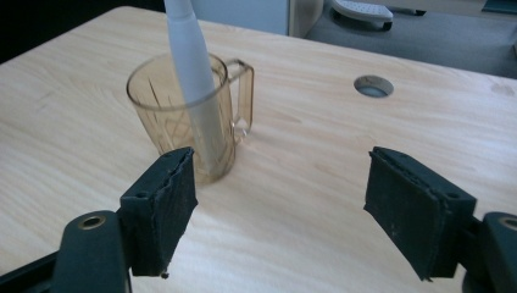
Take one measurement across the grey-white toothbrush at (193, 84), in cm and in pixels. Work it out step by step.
Actual size ~ 2.3 cm
Edge pixels: (182, 87), (214, 80)
Size in the image = sqrt((214 - 182)**2 + (87 - 80)**2) = 33 px
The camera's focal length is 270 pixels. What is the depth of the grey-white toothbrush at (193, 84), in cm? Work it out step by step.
Depth = focal length * actual size / size in the image = 270 * 2.3 / 33 = 18.8 cm
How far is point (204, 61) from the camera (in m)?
0.175
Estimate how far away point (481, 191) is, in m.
0.236
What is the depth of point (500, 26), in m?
1.529
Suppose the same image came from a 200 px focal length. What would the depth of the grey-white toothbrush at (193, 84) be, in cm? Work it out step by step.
Depth = focal length * actual size / size in the image = 200 * 2.3 / 33 = 13.9 cm
